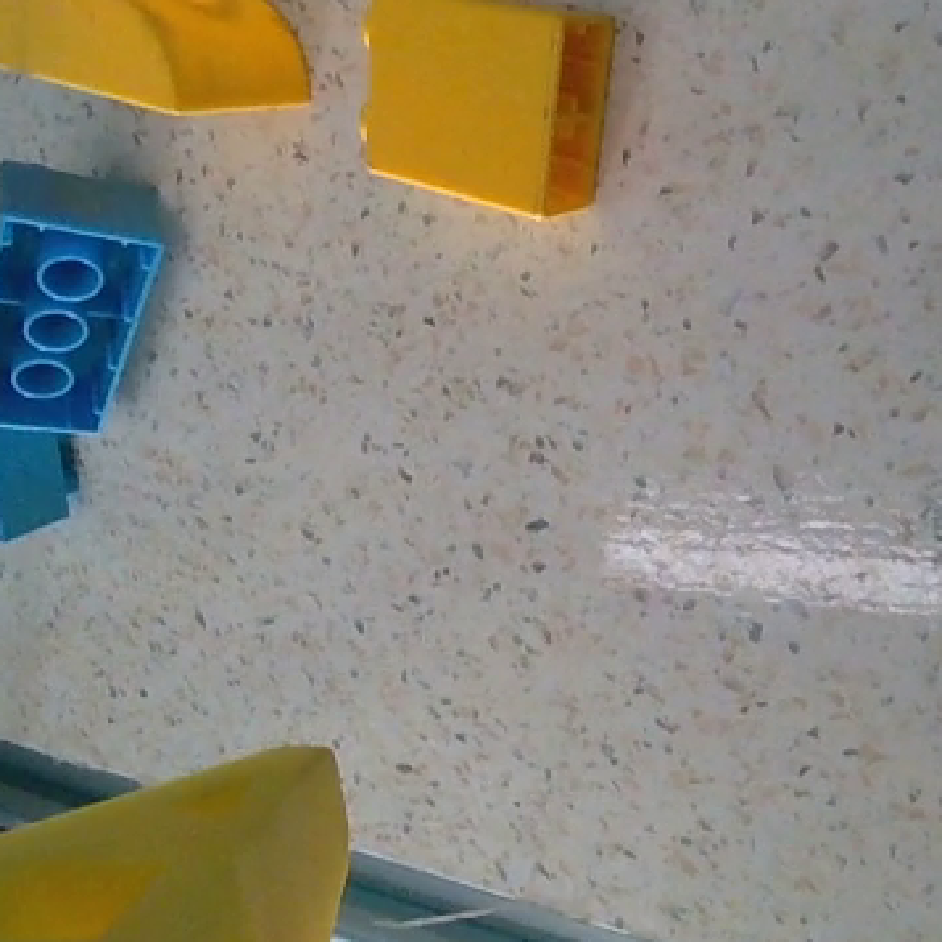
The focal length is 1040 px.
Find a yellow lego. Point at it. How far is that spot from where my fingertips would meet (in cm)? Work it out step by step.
Where the fingertips would meet: pixel (644, 795), depth ≈ 9.3 cm
Yellow lego: pixel (486, 91), depth ≈ 16.3 cm
Ahead = object depth − fingertip depth = 16.3 − 9.3 = 7.0 cm
Right of the fingertips ≈ -2.4 cm
Down from the fingertips ≈ -8.5 cm
Straight-line distance = √(ahead² + right² + down²) = √(7.0² + (-2.4)² + (-8.5)²) = 11.3 cm
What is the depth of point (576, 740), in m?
0.217
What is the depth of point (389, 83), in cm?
17.2
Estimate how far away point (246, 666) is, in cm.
27.2
